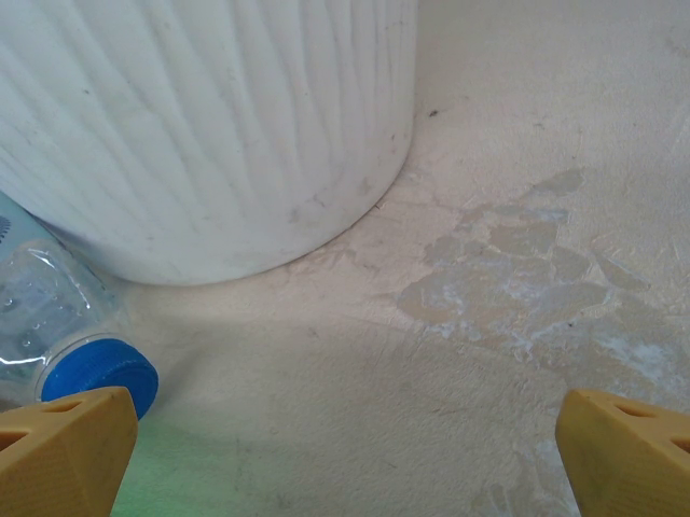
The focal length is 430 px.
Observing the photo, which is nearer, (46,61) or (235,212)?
(46,61)

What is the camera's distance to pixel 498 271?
0.18 m

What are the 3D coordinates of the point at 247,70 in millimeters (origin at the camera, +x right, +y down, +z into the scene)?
(-28, -54, 124)

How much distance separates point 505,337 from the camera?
0.536ft

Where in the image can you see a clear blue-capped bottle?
(65,323)

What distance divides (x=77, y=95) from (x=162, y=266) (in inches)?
3.38

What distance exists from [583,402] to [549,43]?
278 mm

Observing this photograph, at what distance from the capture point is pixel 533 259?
0.600 ft

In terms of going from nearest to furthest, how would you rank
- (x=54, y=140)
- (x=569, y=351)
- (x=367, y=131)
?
(x=54, y=140)
(x=569, y=351)
(x=367, y=131)

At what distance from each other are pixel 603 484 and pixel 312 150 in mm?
129

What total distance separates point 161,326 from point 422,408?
0.12 meters

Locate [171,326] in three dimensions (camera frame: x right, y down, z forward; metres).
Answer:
(-0.077, 0.032, 0.191)

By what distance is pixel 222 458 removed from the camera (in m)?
0.15

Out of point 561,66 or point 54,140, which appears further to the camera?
point 561,66

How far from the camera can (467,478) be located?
0.14 metres

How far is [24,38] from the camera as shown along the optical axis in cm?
10.3

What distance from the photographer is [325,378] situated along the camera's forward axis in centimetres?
16.5

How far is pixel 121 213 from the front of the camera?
0.16m
